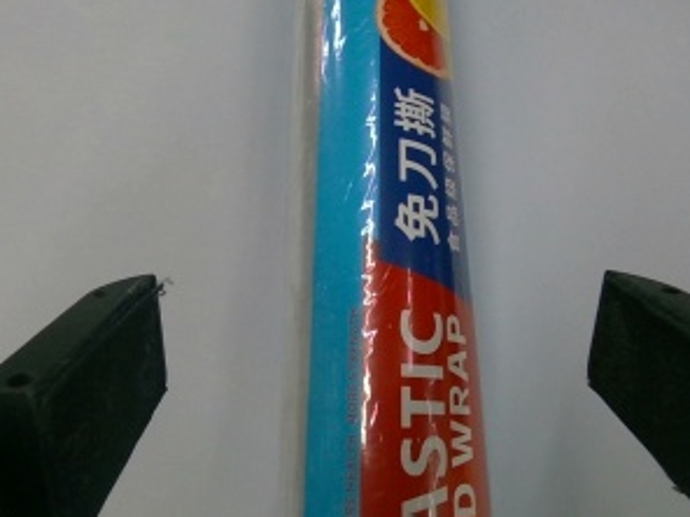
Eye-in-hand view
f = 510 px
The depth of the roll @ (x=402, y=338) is 13.0cm.
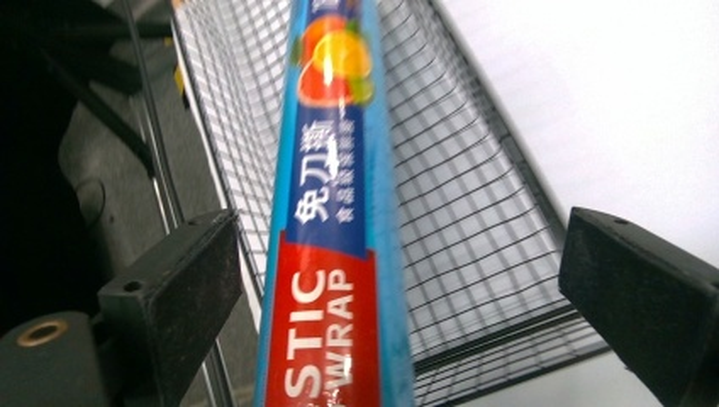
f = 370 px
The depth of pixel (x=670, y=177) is 19.3cm.
